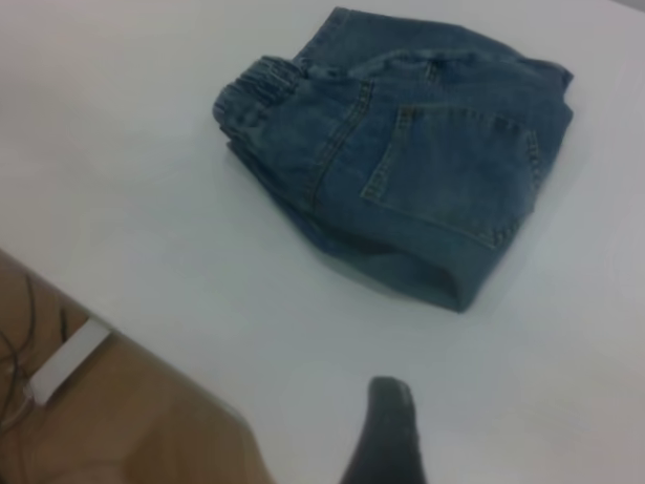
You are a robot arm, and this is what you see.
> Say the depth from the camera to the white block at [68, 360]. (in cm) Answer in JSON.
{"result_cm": 121.5}
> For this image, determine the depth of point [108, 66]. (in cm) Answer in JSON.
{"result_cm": 61.4}
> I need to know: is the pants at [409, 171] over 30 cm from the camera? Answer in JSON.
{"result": true}
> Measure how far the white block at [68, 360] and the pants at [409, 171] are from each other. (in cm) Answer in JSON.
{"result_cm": 93.4}
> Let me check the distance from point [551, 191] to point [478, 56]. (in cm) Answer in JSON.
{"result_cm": 13.7}
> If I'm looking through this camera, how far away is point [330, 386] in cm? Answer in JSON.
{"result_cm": 43.3}
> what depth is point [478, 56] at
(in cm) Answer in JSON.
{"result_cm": 56.2}
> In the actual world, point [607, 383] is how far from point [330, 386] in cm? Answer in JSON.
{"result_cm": 18.5}
